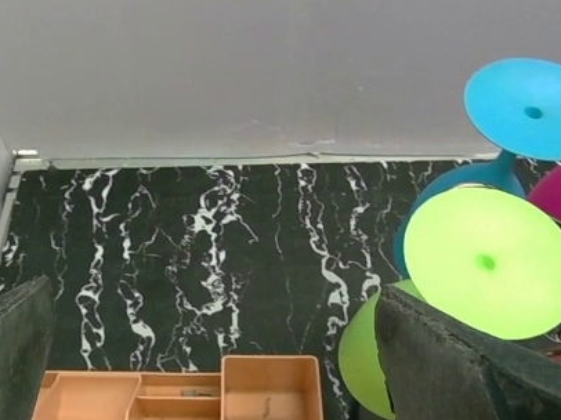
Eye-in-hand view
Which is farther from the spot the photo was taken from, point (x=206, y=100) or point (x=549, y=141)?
point (x=206, y=100)
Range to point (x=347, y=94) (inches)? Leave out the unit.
27
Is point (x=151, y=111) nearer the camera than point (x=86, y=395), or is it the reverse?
point (x=86, y=395)
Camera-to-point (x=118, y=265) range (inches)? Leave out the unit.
24
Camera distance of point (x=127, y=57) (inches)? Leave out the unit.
24
